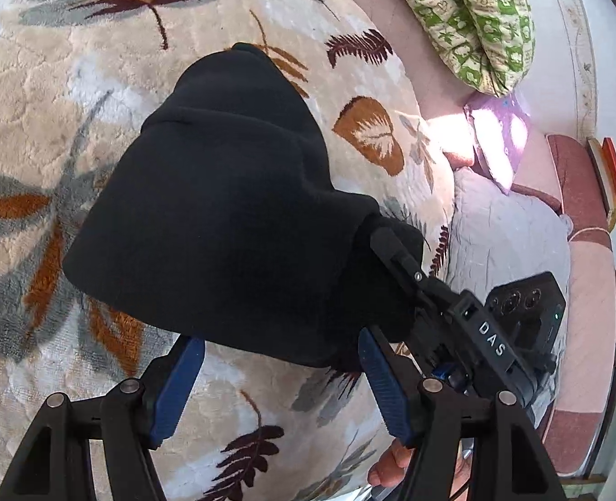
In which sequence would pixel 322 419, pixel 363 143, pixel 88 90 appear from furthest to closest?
pixel 363 143
pixel 322 419
pixel 88 90

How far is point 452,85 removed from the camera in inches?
16.67

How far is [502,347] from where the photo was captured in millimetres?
116

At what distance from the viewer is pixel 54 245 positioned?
3.60 inches

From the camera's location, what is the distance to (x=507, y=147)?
1.644 feet

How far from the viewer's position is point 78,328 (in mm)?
98

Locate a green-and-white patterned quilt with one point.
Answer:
[471,18]

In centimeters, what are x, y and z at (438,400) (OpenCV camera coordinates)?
(4.1, 4.4, 6.9)

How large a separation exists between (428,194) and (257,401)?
0.441m

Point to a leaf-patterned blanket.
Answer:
(22, 109)

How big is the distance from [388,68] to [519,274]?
486mm

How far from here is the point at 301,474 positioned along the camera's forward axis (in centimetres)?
21.5

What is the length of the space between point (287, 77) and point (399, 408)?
0.250 meters

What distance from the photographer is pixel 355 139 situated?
0.292 meters

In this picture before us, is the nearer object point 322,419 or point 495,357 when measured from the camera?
point 495,357

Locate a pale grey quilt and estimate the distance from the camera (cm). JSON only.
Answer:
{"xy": [503, 235], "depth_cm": 51.0}

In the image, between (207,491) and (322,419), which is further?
(322,419)

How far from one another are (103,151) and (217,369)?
147mm

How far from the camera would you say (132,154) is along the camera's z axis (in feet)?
0.327

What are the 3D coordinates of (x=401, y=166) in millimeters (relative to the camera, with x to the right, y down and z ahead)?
(139, -123, 382)
